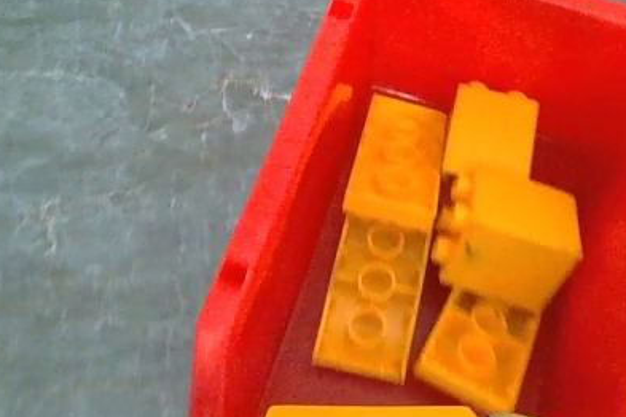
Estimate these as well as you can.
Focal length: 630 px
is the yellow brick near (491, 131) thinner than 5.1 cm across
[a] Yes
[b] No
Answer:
[a] Yes
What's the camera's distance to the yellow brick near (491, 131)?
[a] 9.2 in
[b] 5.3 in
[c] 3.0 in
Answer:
[a] 9.2 in
